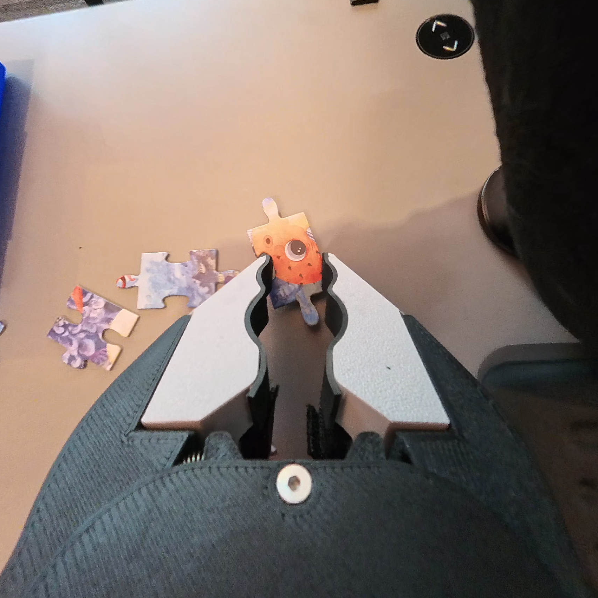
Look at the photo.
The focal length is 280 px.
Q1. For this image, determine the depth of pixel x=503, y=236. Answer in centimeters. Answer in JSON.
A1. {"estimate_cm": 14.7}

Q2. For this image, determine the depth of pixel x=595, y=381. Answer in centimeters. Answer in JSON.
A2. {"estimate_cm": 12.3}

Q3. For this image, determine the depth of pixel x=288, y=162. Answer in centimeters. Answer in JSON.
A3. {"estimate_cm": 17.1}

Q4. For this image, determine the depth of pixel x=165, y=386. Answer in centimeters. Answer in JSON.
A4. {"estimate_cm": 7.1}

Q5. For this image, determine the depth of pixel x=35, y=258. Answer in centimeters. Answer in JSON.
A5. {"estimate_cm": 17.7}

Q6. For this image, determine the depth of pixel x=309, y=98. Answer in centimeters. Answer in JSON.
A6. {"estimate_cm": 17.7}

